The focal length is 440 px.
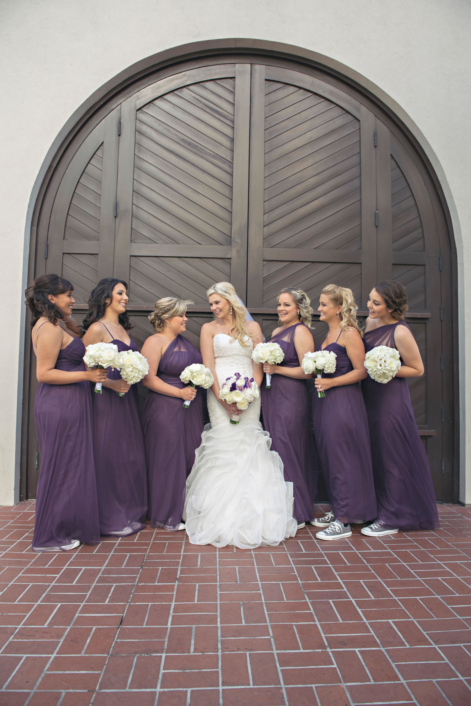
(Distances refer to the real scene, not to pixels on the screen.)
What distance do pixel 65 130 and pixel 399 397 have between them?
5135 mm

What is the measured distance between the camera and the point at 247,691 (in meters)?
2.26

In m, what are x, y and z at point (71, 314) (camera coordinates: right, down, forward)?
(-2.10, -0.49, 5.61)

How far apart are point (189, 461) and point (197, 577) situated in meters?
1.35

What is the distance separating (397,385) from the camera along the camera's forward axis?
4609 mm

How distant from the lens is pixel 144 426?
474cm

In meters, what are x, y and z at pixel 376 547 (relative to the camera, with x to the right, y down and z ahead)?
(1.31, 1.81, 4.09)

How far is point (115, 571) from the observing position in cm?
354

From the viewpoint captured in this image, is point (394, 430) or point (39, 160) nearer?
point (394, 430)

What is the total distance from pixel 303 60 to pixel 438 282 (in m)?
3.41

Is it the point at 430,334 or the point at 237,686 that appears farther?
the point at 430,334

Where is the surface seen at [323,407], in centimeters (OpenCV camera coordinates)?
(95, 59, 468)

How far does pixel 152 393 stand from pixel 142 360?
61 cm

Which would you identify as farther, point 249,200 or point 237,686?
point 249,200

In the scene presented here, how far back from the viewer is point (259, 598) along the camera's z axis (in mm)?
3119

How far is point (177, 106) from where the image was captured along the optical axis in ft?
18.9

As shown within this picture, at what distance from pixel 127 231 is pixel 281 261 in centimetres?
200

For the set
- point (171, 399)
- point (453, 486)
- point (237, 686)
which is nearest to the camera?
point (237, 686)

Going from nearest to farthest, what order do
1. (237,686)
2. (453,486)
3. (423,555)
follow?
(237,686), (423,555), (453,486)

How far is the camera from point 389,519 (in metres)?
4.48

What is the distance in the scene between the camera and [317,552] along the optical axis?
3.95m

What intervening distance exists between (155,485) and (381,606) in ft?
7.82

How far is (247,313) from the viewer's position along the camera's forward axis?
5.07m
